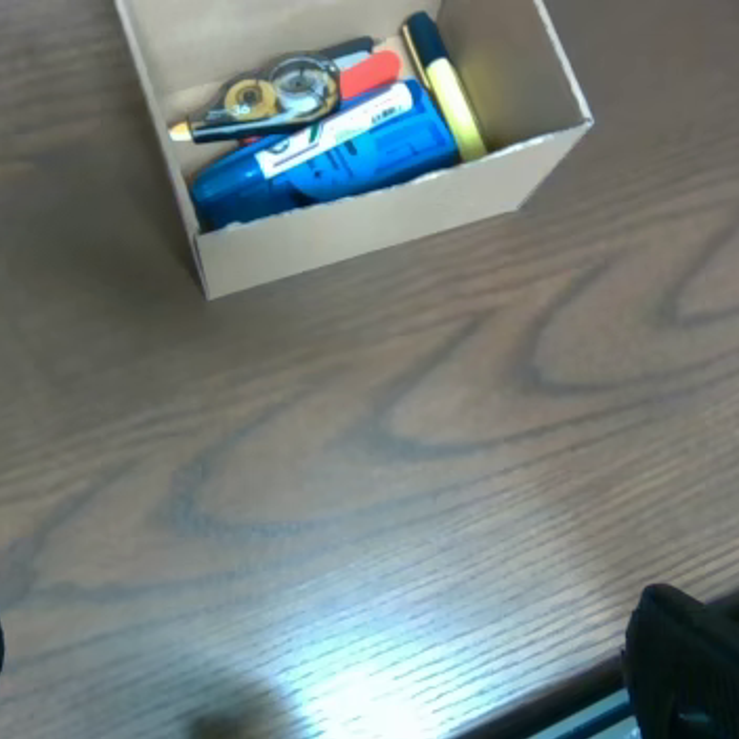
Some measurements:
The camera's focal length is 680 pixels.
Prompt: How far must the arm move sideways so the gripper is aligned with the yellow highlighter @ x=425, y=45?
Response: Around 6.9 cm to the right.

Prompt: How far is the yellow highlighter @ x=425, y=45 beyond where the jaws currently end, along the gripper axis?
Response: Around 37.3 cm forward.

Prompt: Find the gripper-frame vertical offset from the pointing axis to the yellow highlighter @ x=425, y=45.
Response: Move 7.3 cm up.

